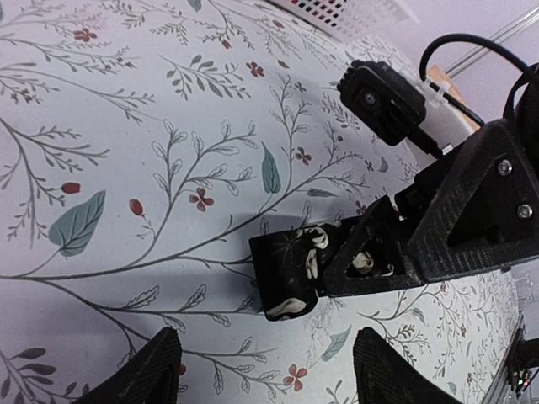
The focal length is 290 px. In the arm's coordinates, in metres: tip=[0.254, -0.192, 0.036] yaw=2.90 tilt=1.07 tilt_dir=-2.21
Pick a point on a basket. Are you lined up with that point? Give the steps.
Basket: pixel (347, 20)
Where the gripper would land, going straight down: (226, 341)
Error right in the image ≈ 0.110 m
Error up in the image ≈ 0.333 m
Image right, in the arm's axes = (cos(yaw), sin(yaw)) = (cos(2.90), sin(2.90)) = (-0.971, 0.239)
Image up, in the arm's axes = (-sin(yaw), cos(yaw)) = (-0.239, -0.971)
Move = error right × image right + error up × image up = 0.110 × (-0.971, 0.239) + 0.333 × (-0.239, -0.971) = (-0.186, -0.297) m
New position = tip + move = (0.254, -0.192) + (-0.186, -0.297) = (0.068, -0.489) m
Distance to move = √((-0.186)² + (-0.297)²) = 0.350 m
Lined up (within 0.02 m)? 0.350 ≥ 0.02, so no
